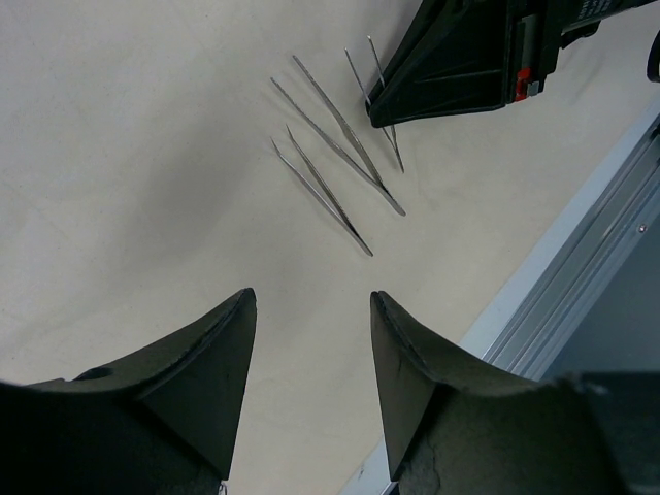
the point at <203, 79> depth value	25 centimeters
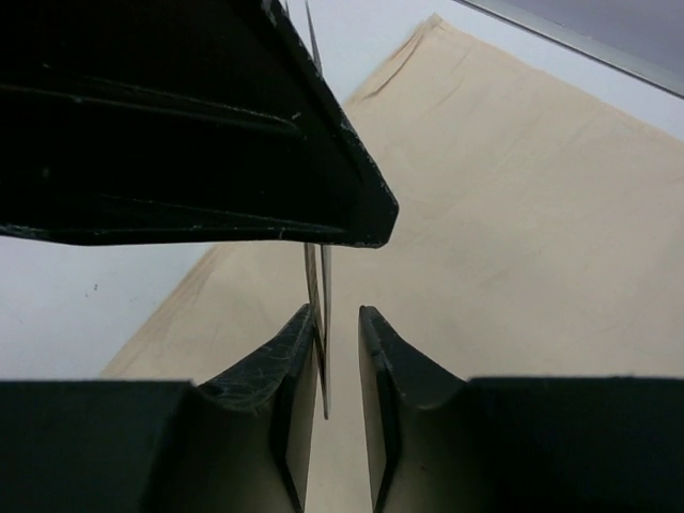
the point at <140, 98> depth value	7 centimeters
